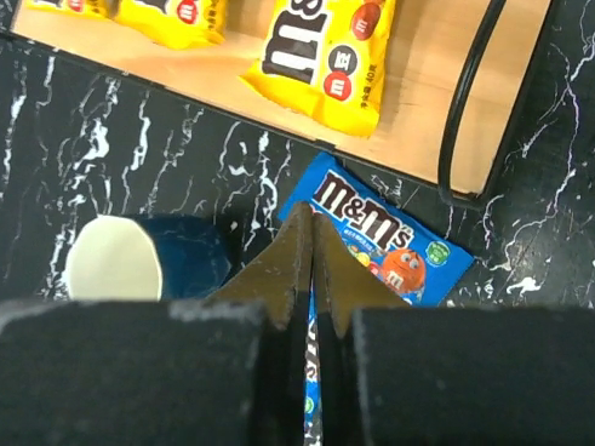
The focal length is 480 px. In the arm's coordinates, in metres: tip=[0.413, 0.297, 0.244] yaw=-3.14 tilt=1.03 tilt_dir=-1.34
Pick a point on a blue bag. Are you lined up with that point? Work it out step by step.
Blue bag: pixel (392, 241)
Where the gripper would land if lowered vertically: (423, 219)
Error right in the picture: about -0.020 m
Error up in the picture: about -0.016 m
Picture right, in the arm's axes = (cos(yaw), sin(yaw)) = (cos(-3.14), sin(-3.14)) = (-1.000, -0.002)
Picture up, in the arm's axes = (-sin(yaw), cos(yaw)) = (0.002, -1.000)
Move = error right * picture right + error up * picture up = -0.020 * (-1.000, -0.002) + (-0.016) * (0.002, -1.000) = (0.020, 0.016) m
Target = tip + move = (0.413, 0.297) + (0.020, 0.016) = (0.433, 0.313) m
Distance to move = sqrt(0.020^2 + 0.016^2) = 0.026 m
Lined up (within 0.02 m)? 0.026 >= 0.02, so no
